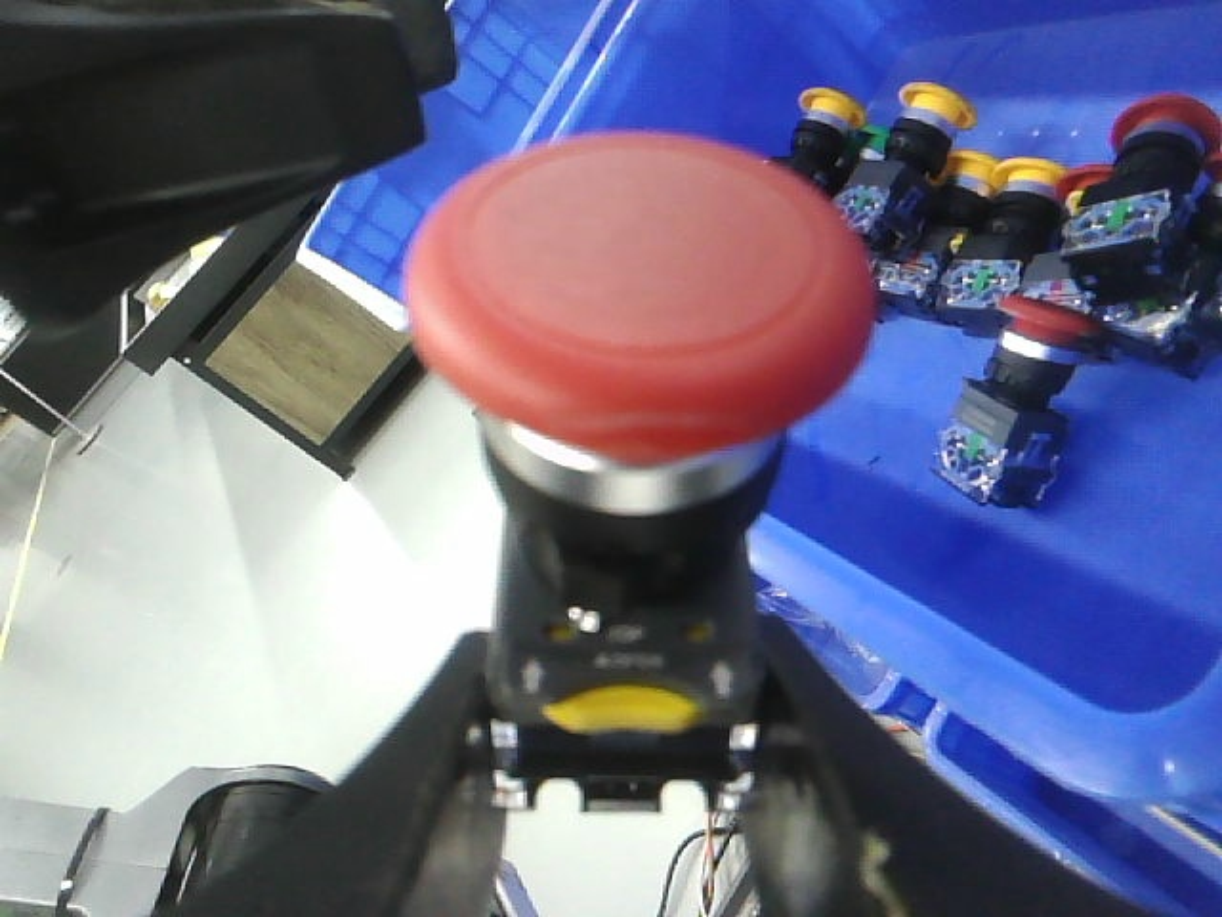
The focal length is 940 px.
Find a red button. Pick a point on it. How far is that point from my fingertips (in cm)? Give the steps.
Where the fingertips would meet: at (629, 694), depth ≈ 11.7 cm
Red button: at (642, 297), depth ≈ 7.5 cm
Ahead = object depth − fingertip depth = 7.5 − 11.7 = -4.2 cm
Right of the fingertips ≈ 0.0 cm
Down from the fingertips ≈ -4.3 cm
Straight-line distance = √(ahead² + right² + down²) = √((-4.2)² + 0.0² + (-4.3)²) = 6.0 cm
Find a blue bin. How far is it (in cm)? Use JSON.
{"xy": [1045, 639], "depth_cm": 35.0}
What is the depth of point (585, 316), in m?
0.074
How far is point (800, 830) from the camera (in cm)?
9.4
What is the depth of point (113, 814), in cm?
39.9
